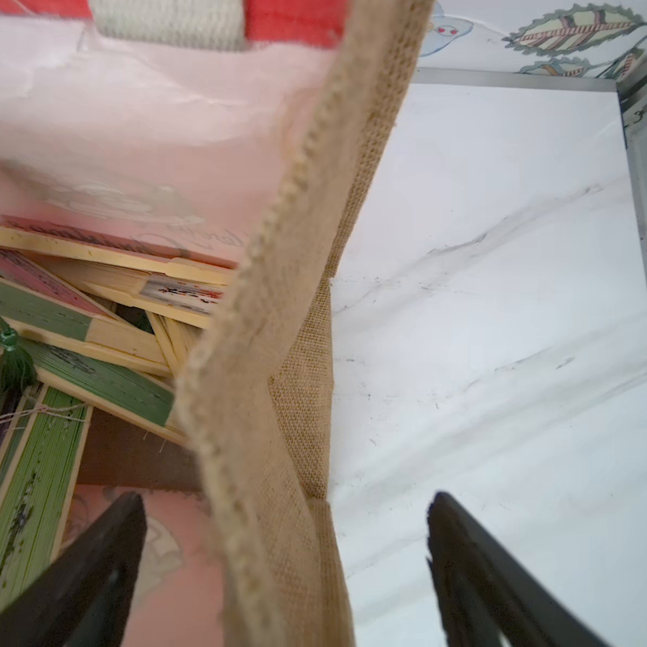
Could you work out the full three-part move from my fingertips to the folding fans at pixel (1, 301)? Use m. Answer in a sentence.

For the jaws to reach the folding fans at pixel (1, 301), they need to travel 0.143 meters to the left, 0.011 meters up and 0.100 meters forward.

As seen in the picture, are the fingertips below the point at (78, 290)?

Yes.

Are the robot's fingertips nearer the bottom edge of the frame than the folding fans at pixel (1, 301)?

Yes.

